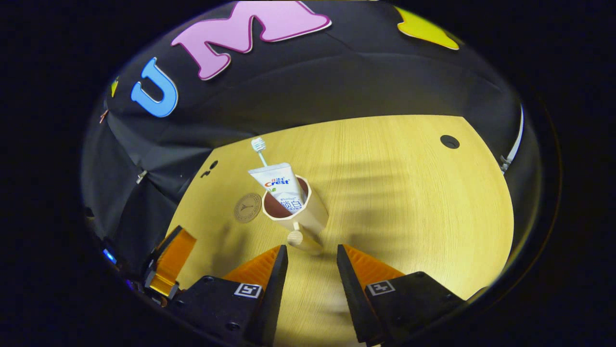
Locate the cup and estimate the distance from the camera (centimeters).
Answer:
(308, 219), 20.8 centimeters

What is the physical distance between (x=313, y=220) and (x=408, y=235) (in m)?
0.158

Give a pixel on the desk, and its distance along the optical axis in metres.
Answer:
[409, 193], 0.239 metres

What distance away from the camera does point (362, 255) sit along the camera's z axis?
0.376 ft

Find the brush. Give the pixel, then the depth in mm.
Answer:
(259, 144), 213 mm

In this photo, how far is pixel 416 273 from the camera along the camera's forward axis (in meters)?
0.063

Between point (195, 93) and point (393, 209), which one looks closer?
point (393, 209)

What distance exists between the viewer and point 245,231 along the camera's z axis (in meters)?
0.320

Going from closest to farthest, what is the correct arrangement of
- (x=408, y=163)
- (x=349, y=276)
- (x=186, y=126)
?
1. (x=349, y=276)
2. (x=408, y=163)
3. (x=186, y=126)

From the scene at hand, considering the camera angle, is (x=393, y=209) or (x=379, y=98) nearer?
(x=393, y=209)

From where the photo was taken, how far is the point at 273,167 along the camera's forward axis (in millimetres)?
153

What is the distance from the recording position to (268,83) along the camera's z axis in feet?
1.057

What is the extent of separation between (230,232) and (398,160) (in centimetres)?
44.1

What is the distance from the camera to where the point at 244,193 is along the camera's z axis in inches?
16.43

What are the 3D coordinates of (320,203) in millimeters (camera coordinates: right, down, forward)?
(19, 46, 240)

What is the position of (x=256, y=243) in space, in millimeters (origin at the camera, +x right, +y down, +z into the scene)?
(-110, 157, 288)

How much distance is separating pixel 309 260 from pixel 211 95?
0.555m

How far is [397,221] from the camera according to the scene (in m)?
0.216

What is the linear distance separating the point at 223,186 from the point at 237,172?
7.9 cm

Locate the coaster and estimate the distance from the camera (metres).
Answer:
(247, 207), 0.371 metres

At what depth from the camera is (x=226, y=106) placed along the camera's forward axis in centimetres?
40.2
